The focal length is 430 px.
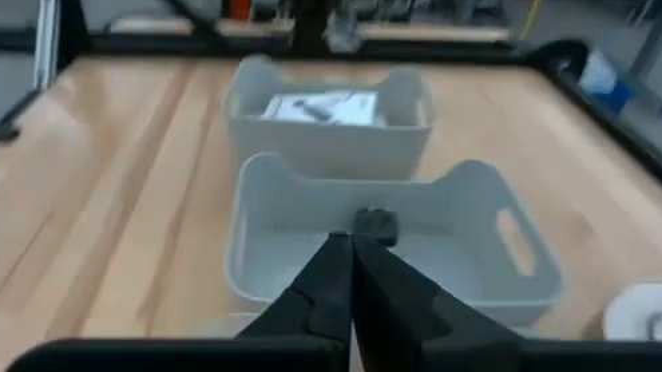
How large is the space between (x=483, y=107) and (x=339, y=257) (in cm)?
54.6

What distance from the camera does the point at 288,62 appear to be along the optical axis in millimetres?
656

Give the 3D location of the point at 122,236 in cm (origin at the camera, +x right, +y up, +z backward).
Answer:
(-17.6, -4.2, -35.3)

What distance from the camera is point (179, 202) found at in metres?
0.390

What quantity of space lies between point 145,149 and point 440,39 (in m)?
0.529

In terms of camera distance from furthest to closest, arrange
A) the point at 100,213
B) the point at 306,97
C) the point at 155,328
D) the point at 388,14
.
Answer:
the point at 388,14, the point at 306,97, the point at 100,213, the point at 155,328

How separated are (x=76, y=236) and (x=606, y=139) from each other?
0.586 meters

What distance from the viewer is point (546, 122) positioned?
1.855 ft

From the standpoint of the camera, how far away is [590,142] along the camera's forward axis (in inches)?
21.02

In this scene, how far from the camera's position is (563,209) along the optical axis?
0.429 m

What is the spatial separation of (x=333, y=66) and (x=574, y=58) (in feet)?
1.274

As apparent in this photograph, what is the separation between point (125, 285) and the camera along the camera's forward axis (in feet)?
1.033

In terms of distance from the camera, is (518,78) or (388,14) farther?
(388,14)

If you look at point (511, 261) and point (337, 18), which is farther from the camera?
point (337, 18)

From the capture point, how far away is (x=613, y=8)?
11.878 ft

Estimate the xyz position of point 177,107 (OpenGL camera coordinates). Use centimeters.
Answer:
(-19.2, 9.7, -52.4)

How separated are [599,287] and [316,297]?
365 mm

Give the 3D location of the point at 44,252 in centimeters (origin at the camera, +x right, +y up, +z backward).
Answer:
(-22.9, -5.3, -33.1)

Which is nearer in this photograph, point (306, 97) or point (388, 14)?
point (306, 97)

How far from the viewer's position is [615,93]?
7.363 feet

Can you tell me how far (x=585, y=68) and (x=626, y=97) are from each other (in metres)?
1.917

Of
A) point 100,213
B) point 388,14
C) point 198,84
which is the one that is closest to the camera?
point 100,213

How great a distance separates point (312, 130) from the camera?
0.365 meters
